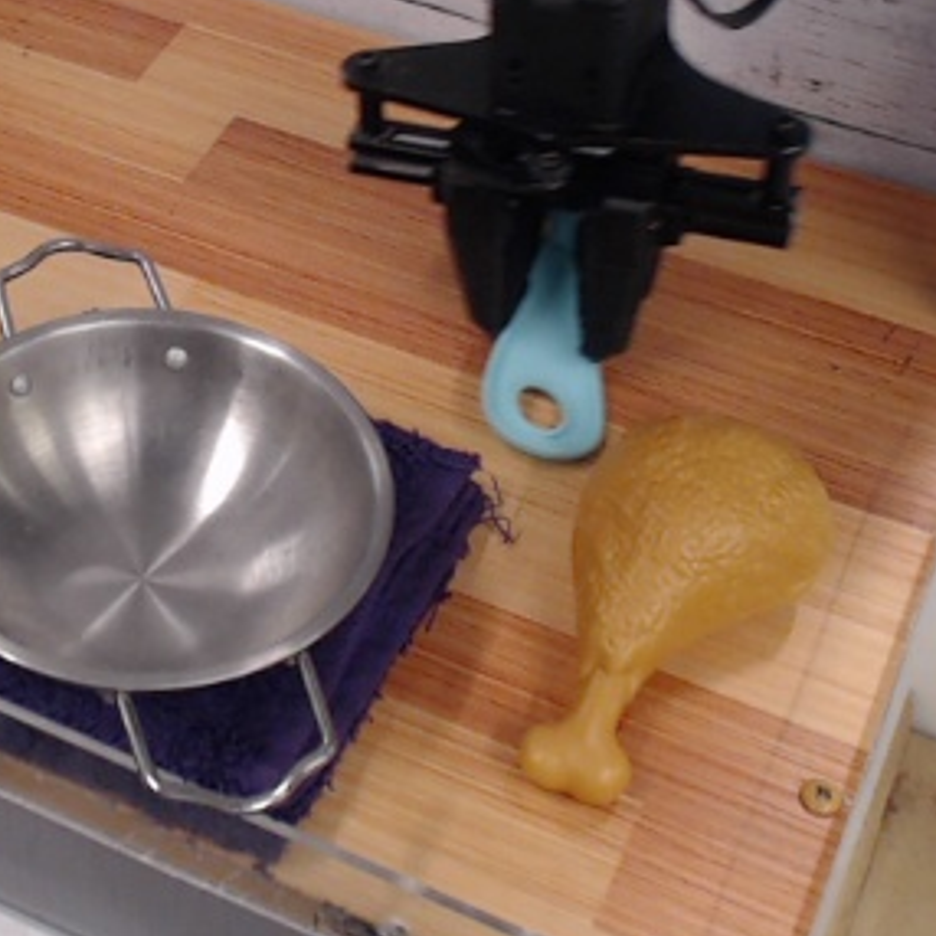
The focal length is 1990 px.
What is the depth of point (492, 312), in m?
0.468
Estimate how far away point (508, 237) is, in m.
0.457
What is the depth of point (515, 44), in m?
0.411
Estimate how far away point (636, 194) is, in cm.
42.7
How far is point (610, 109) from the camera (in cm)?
41.4
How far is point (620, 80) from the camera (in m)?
0.409
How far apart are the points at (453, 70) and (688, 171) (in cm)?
5.6
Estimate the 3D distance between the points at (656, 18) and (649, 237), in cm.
4.7
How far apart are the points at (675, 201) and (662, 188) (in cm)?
0.7
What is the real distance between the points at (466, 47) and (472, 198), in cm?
3.4
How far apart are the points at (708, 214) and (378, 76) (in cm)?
7.8
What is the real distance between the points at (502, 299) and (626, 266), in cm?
3.5
